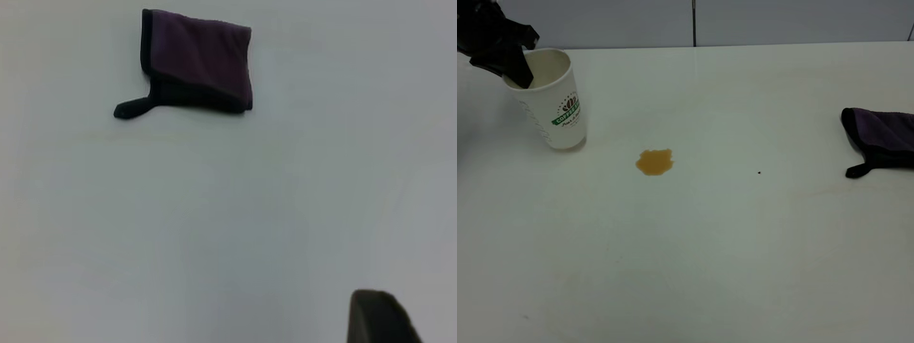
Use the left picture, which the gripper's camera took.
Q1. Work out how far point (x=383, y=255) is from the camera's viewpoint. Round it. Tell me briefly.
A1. Close to 0.52m.

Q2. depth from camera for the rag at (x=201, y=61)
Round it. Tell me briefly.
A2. Estimated at 0.59m.

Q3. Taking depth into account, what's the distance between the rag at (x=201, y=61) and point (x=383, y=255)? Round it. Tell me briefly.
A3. Estimated: 0.25m.

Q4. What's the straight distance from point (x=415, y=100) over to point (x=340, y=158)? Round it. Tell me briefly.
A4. They're about 0.11m apart.

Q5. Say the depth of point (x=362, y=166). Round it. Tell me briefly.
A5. Around 0.57m.

